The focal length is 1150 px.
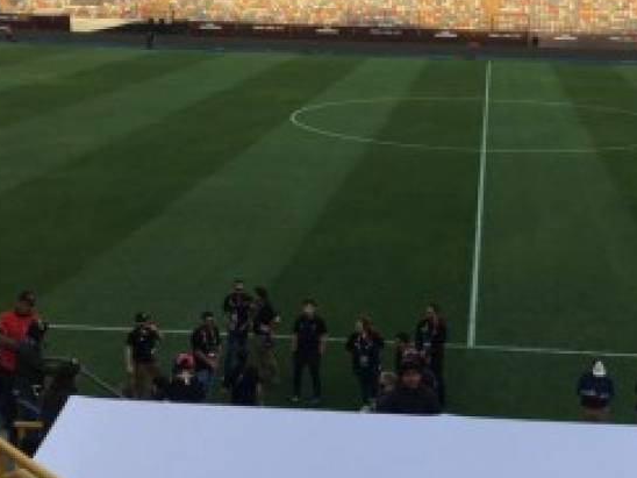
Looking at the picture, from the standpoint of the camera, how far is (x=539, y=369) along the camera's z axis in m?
17.0

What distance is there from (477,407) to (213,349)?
12.0 ft

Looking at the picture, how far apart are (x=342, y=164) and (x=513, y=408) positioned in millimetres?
15458

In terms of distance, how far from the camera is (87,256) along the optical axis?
22.4 m

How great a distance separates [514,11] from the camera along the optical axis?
221 feet

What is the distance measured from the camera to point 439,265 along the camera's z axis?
2178 cm

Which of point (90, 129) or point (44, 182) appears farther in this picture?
point (90, 129)

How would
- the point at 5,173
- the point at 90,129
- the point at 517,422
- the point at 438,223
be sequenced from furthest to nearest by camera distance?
the point at 90,129 → the point at 5,173 → the point at 438,223 → the point at 517,422

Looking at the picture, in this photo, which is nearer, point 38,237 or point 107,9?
point 38,237

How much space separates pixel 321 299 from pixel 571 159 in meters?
13.7

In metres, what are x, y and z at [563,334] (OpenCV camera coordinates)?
(3.96, 1.54, 18.30)

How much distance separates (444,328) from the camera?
15.7 metres

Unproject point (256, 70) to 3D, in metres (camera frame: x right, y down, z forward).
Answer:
(-2.66, -7.29, 50.12)

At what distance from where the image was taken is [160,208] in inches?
1016

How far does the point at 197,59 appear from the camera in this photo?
2092 inches

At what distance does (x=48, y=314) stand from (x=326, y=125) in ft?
60.0

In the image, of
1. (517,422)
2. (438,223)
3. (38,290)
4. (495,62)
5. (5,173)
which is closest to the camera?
(517,422)

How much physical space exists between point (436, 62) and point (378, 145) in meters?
23.4

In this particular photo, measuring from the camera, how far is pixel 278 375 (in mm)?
17289

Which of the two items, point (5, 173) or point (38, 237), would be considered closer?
point (38, 237)

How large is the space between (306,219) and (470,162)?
7.66 m

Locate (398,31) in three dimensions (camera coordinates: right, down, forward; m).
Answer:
(4.32, -11.18, 61.90)

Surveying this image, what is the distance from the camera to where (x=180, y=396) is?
44.9ft
